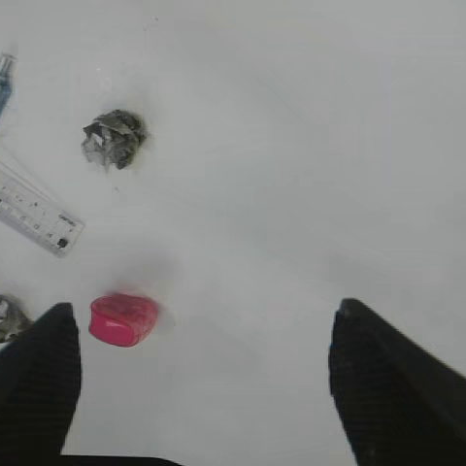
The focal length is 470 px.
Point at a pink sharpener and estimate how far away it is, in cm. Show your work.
Position in the image: (124, 319)
Edges: (91, 316), (155, 324)
Size in the image = √((155 − 91)² + (324 − 316)²) = 64 px
Physical size ≈ 4.2 cm
Depth = focal length × physical size ÷ size in the image = 470 × 4.2 ÷ 64 = 30.8 cm
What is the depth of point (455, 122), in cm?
26.6
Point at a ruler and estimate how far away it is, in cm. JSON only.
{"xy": [11, 198], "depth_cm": 31.5}
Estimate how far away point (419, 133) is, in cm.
27.1
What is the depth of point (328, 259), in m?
0.293
